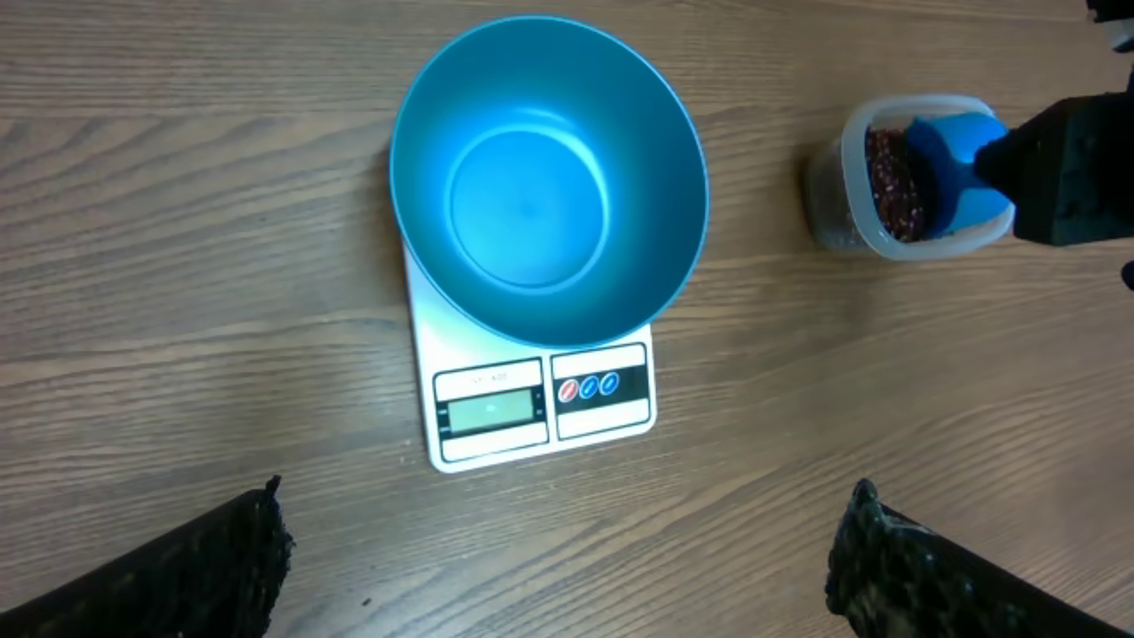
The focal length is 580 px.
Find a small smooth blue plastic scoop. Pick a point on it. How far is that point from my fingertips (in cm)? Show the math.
Where the fingertips would meet: at (563, 524), depth: about 9.5 cm
Small smooth blue plastic scoop: at (947, 139), depth: about 39.6 cm
Forward = object depth - fingertip depth = 39.6 - 9.5 = 30.1 cm
Right of the fingertips: about 26.3 cm
Down from the fingertips: about -15.9 cm
Straight-line distance = sqrt(forward^2 + right^2 + down^2) = sqrt(30.1^2 + 26.3^2 + (-15.9)^2) = 43.0 cm
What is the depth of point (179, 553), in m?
0.071
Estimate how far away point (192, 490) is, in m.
0.308
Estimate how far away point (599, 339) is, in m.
0.289
